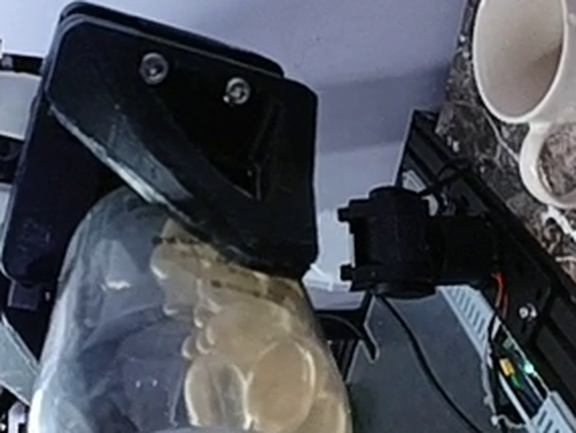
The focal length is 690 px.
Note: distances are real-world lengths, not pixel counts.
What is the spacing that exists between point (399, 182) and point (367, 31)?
18.5 cm

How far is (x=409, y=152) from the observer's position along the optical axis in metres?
0.767

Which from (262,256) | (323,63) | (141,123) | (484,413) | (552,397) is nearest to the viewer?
(262,256)

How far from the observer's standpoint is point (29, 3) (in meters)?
0.599

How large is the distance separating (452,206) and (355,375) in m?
0.339

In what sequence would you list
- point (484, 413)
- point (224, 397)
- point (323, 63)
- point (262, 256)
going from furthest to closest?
1. point (323, 63)
2. point (484, 413)
3. point (262, 256)
4. point (224, 397)

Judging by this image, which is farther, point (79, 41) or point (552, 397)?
point (552, 397)

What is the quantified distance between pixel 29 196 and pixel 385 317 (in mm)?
699

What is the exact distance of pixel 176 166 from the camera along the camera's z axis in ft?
0.399

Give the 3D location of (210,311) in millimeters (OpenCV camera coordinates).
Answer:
(-11, 14, 97)

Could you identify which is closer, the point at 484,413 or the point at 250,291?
the point at 250,291

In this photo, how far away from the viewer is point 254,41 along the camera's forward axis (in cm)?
67.2

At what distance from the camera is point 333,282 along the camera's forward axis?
1.795 feet

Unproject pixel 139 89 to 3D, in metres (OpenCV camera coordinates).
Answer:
(-0.030, -0.026, 0.137)

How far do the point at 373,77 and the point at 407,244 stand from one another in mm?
246

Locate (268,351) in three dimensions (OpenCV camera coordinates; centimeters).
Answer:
(-0.2, 1.8, 9.3)

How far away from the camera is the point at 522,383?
0.554m

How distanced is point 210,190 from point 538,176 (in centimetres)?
30.4

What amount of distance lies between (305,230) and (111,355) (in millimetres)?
40

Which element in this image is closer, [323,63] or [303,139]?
[303,139]

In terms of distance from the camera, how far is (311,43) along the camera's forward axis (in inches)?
27.03

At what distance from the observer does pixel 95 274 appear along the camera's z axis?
0.116m

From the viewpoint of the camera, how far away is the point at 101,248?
0.122 meters
